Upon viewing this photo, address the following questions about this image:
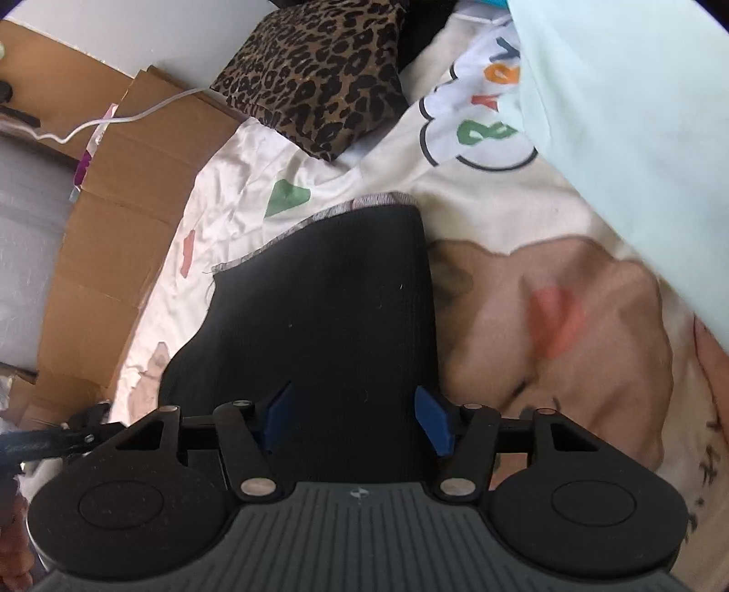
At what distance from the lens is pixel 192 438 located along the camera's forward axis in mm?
82

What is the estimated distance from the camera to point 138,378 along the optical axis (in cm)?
46.2

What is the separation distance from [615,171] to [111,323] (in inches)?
32.81

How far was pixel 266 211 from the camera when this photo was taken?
31.2 cm

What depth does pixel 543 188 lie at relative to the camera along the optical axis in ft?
0.520

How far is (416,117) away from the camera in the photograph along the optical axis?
229 millimetres

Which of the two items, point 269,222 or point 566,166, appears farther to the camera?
point 269,222

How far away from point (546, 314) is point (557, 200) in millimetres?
60

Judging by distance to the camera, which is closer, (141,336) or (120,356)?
(141,336)

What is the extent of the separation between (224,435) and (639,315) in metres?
0.168

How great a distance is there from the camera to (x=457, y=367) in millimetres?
173

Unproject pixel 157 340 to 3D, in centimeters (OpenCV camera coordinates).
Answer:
(-30.7, 4.7, 44.4)

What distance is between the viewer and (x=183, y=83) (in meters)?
0.391

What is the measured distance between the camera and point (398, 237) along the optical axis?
0.182 m

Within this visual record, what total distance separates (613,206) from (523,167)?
0.251 feet

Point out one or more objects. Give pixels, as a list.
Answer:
- pale mint cloth (638, 137)
- white cable (114, 121)

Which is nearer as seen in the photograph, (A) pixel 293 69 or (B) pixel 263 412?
(B) pixel 263 412

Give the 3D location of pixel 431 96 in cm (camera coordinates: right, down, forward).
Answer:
(5.5, -16.8, 22.5)
